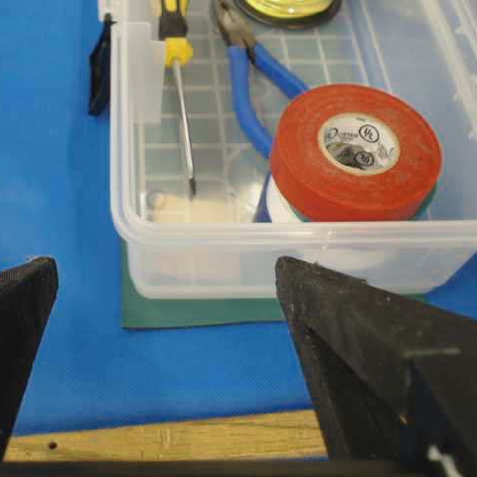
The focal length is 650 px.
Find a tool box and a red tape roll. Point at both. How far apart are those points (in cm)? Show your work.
Tool box: pixel (425, 52), depth ≈ 37.5 cm
Red tape roll: pixel (357, 156), depth ≈ 29.8 cm
Difference across the image ≈ 9.5 cm
Depth difference = 37.5 - 29.8 = 7.7 cm
Total distance = √(difference across the image² + depth difference²) = √(9.5² + 7.7²) = 12.2 cm
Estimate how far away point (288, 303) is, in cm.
14.5
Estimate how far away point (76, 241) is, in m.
0.36
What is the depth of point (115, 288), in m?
0.34
